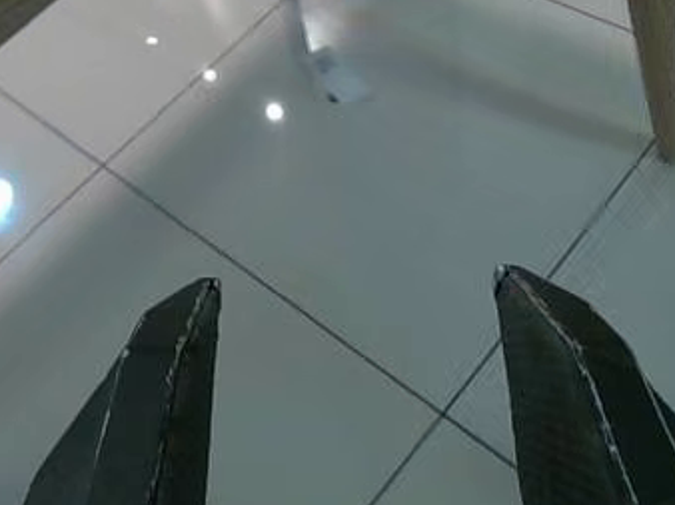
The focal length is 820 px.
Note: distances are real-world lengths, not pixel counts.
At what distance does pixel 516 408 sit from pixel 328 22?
1032 mm

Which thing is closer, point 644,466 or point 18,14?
point 644,466

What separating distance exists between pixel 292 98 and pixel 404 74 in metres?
0.145

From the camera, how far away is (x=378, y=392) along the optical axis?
831mm

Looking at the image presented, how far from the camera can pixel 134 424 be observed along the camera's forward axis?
0.078 m

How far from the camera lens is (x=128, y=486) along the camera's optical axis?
7.2 centimetres

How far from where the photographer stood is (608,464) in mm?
76

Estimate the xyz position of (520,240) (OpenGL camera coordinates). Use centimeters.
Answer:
(19.6, 1.4, -89.0)

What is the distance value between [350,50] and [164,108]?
0.256 meters

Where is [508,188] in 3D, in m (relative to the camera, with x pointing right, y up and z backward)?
(0.190, 0.073, -0.922)

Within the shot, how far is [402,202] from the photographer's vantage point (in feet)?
3.054

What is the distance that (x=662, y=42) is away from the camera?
734mm

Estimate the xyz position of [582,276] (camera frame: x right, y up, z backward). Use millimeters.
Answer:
(253, -24, -863)

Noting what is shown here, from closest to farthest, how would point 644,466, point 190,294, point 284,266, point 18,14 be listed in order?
point 644,466
point 190,294
point 18,14
point 284,266

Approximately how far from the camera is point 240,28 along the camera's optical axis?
1099 mm

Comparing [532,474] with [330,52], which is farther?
[330,52]

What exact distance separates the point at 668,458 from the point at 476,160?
88.7cm

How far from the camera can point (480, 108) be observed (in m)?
0.977

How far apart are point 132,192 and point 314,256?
0.252 m

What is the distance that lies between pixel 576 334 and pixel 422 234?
82.3 centimetres

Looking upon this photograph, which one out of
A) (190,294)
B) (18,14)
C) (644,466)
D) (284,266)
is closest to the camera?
(644,466)

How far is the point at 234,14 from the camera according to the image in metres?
1.112
